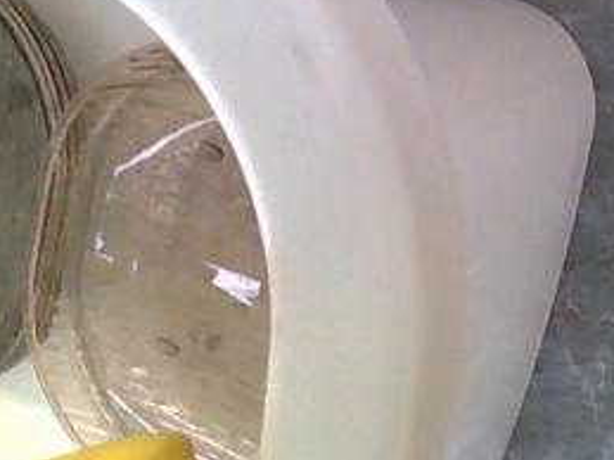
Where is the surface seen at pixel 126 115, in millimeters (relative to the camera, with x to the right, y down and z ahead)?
(-53, -35, 292)

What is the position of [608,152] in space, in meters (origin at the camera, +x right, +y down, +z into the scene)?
(0.079, -0.020, 0.237)

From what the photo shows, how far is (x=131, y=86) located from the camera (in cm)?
28.4

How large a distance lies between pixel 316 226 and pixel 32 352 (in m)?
0.26

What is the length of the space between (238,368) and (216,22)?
229 millimetres

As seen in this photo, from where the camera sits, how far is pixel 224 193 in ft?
0.95

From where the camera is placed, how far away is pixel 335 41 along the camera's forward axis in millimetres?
74

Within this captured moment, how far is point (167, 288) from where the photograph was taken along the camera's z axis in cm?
30.8

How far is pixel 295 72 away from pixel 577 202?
0.583ft

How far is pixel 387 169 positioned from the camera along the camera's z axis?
0.07 m

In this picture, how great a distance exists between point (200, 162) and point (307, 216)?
0.22 m

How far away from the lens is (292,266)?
79 millimetres

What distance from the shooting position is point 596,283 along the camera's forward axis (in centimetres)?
24.7

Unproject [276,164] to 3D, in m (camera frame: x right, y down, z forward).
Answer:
(-0.002, -0.005, 0.077)

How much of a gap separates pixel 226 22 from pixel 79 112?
0.742ft

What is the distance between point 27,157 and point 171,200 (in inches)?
1.96

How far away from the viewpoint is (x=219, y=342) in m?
0.30

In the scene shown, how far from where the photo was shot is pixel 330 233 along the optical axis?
0.251 ft
